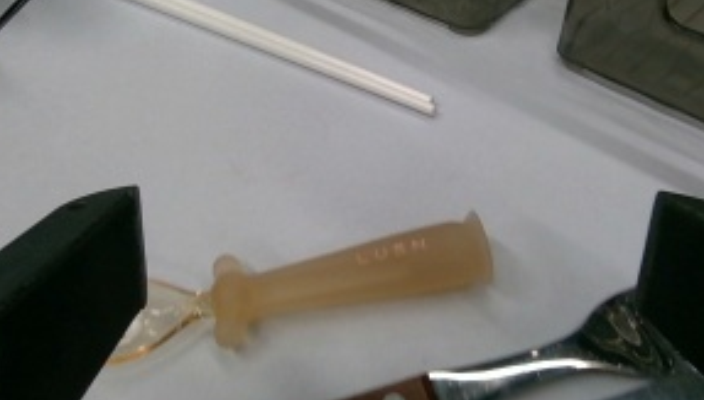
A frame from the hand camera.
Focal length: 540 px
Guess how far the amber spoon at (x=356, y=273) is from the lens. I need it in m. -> 0.148m or so.
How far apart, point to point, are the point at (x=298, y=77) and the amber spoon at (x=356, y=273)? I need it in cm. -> About 11.0cm.
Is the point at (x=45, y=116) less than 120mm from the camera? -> Nope.
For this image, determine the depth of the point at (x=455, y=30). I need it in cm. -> It's about 23.3cm away.
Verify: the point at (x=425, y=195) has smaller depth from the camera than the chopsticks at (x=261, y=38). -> Yep.
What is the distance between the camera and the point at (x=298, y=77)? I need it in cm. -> Approximately 22.7cm.
